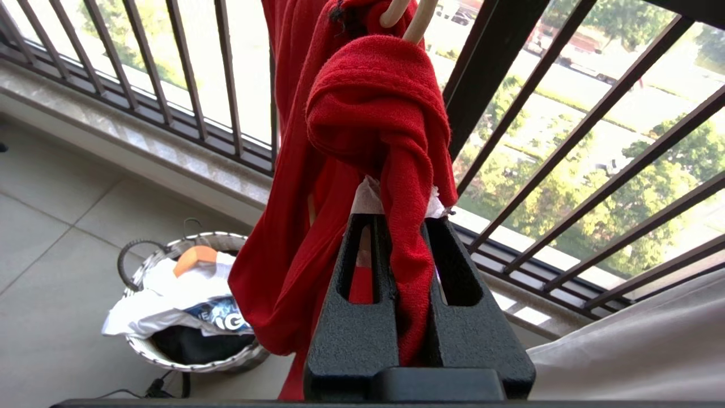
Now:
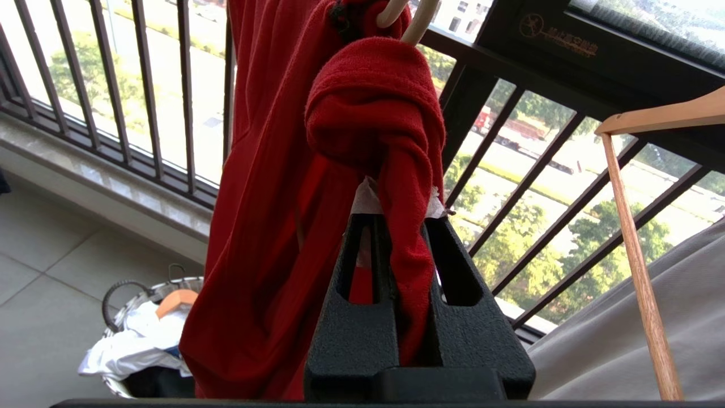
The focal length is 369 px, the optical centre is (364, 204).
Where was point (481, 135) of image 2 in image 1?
[536, 54]
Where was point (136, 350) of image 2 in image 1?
[155, 311]
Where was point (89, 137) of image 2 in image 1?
[90, 81]
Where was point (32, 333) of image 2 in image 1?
[69, 285]
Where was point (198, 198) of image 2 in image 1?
[212, 145]
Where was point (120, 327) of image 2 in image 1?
[140, 286]
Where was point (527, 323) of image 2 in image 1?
[580, 276]
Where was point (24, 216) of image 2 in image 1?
[47, 169]
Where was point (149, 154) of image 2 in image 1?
[155, 97]
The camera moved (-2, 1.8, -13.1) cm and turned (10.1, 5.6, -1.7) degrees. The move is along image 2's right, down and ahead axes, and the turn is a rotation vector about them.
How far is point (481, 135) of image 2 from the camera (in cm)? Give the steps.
Same point in image 1: (536, 54)
Lens distortion: small
With the camera's turn undone = (536, 54) rotated by (-10.1, -5.6, 1.7) degrees = (489, 134)
Parallax in x = 489 - 481 = 8 px, too small to triangulate
Depth by eye ~ 79.6 cm
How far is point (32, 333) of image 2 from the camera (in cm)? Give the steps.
Same point in image 1: (69, 285)
Lens distortion: small
With the camera's turn undone = (69, 285) rotated by (-10.1, -5.6, 1.7) degrees = (-20, 357)
Parallax in x = -20 - 32 = -52 px
Pixels from centre = -20 - 364 = -384 px
Depth = (focal length * move right - pixels from centre * move ahead) / parallax = (369 * (-2) - (-384) * (-13.1)) / (-52) = (-738 - 5030.4) / (-52) = -5768.4 / (-52) = 110.9 cm
